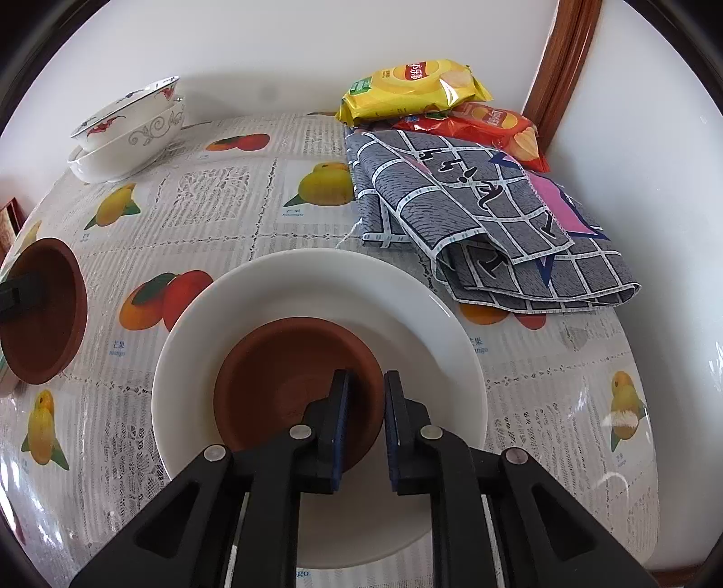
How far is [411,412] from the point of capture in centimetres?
8.7

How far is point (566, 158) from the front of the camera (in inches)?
13.98

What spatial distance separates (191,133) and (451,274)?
16.56 inches

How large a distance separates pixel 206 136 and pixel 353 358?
0.387 meters

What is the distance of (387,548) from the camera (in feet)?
0.204

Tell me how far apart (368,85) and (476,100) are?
0.132 meters

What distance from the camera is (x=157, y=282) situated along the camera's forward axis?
0.163m

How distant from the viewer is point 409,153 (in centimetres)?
21.9

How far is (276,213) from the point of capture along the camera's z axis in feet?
0.693

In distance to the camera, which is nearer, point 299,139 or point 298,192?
point 298,192

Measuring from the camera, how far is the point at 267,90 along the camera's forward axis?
1.047 ft

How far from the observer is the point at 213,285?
0.101 meters

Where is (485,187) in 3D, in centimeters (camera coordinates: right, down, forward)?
(10.7, -11.0, 21.9)

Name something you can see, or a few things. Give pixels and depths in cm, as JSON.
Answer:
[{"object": "white dish", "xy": [316, 281], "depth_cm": 12.2}]

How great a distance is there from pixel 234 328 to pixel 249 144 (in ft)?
0.923

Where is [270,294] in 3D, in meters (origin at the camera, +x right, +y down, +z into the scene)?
(-0.042, -0.006, 0.117)

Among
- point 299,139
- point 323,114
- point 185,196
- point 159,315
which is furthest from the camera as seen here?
point 323,114

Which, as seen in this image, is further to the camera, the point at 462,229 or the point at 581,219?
the point at 581,219
